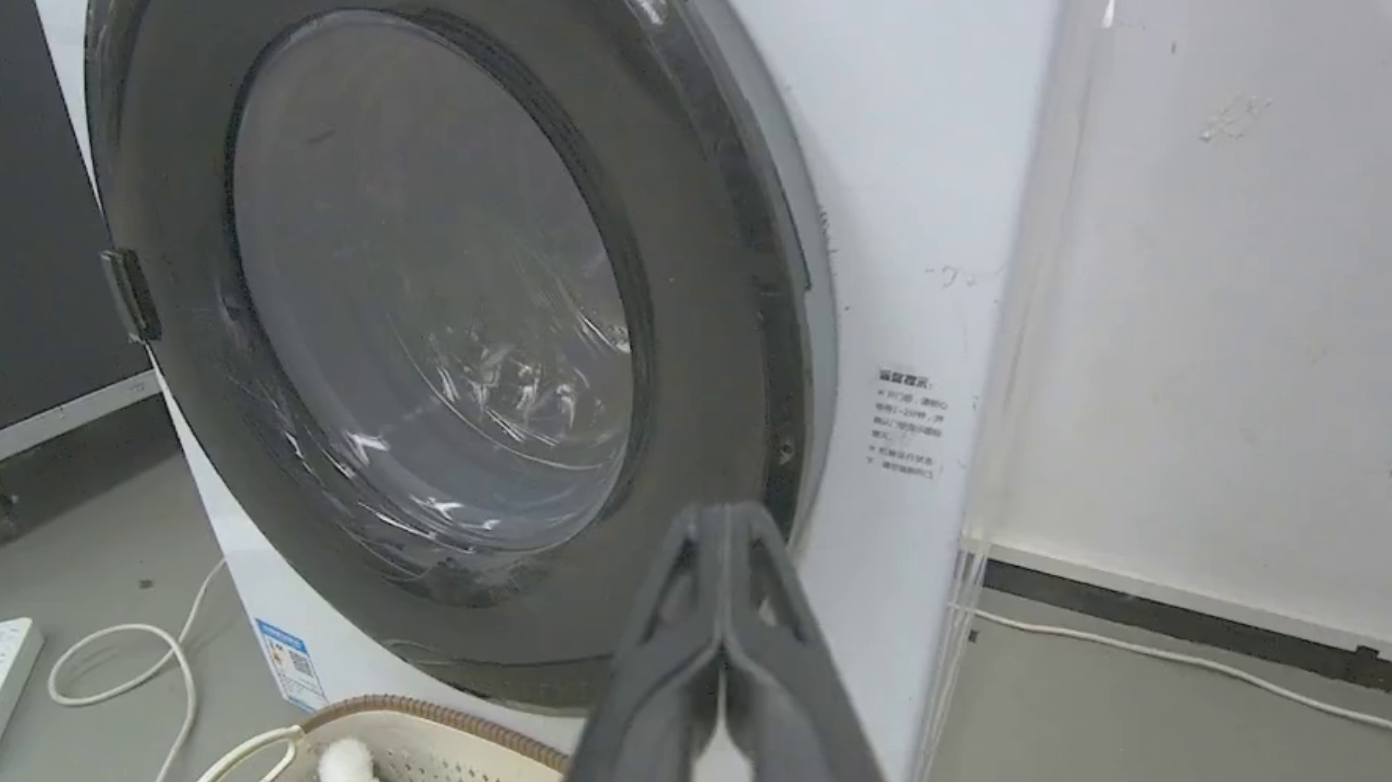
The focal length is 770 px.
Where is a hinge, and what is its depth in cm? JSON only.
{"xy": [119, 262], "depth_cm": 48.6}
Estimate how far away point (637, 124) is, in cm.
27.8
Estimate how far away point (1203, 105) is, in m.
0.646
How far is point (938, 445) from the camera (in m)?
0.322
